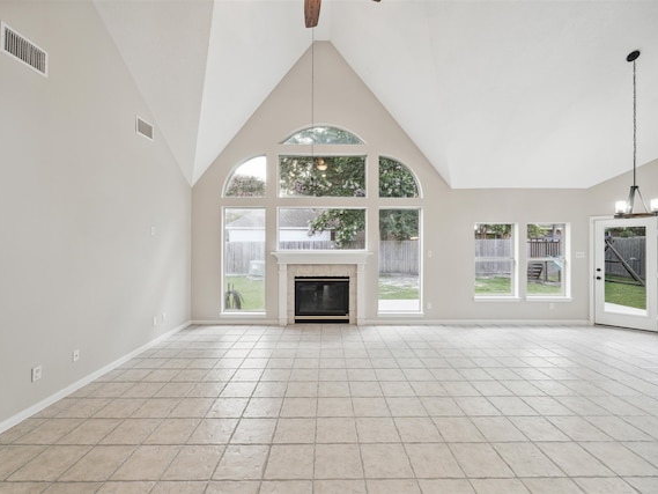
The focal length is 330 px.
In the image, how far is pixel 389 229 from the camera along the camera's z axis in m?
6.28

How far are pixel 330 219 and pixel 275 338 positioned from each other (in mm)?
2385

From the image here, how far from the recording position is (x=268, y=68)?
5459 mm

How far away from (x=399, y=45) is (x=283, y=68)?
2215 millimetres

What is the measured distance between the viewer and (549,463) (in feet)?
7.48

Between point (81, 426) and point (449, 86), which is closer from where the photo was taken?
point (81, 426)

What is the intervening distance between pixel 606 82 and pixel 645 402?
12.8 feet

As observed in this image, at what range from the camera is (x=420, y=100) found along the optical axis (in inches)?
199

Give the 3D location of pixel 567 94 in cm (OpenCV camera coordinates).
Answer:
(327, -210, 456)

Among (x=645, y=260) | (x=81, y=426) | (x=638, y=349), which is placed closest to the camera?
(x=81, y=426)

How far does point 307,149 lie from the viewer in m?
6.15

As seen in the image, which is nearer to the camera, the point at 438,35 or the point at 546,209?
the point at 438,35

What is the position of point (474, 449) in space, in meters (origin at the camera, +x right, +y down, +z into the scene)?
(1.07, 1.48, 2.42)

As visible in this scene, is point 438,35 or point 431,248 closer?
point 438,35

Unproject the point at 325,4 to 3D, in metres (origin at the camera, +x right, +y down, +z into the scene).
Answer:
(-0.06, -3.74, 5.09)

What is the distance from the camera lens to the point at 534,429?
2.69 m

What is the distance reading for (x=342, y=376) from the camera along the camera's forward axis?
3759 mm

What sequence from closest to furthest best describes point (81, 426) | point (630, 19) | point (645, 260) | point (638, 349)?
point (81, 426), point (630, 19), point (638, 349), point (645, 260)

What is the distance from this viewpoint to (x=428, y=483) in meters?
2.07

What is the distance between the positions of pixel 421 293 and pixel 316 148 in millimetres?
3355

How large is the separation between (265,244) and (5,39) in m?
4.16

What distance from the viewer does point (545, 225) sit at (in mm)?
6348

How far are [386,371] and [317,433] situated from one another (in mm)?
1512
